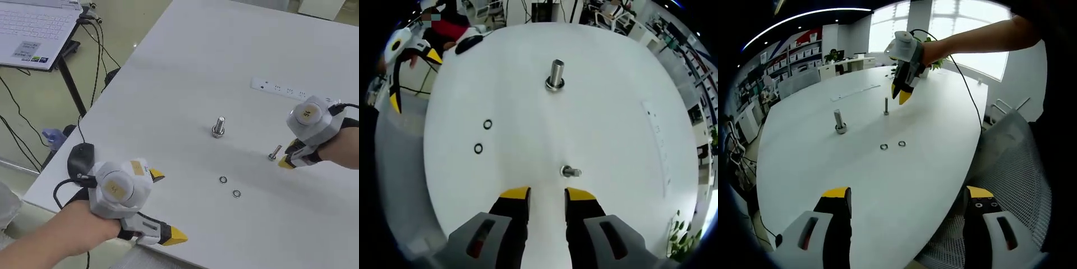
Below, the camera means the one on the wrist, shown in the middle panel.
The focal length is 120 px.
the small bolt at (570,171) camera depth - 0.16 meters.
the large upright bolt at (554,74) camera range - 0.18 meters.
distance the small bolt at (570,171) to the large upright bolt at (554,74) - 0.16 meters.
